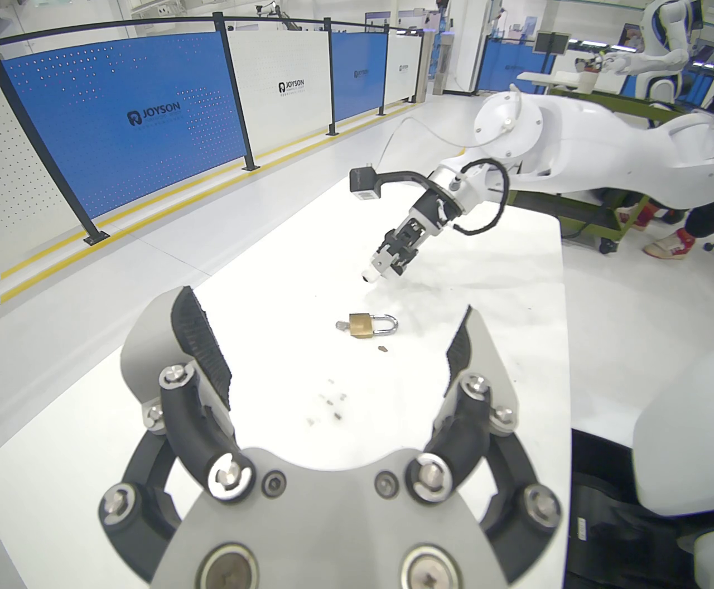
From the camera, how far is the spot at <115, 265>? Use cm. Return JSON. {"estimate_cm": 152.7}
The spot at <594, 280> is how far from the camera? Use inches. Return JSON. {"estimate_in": 55.6}
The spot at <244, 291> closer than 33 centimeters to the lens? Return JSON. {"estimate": false}
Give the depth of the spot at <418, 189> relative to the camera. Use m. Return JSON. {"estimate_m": 0.761}
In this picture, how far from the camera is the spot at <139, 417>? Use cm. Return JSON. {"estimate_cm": 31.6}
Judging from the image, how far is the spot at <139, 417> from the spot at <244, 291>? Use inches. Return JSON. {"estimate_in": 9.3}
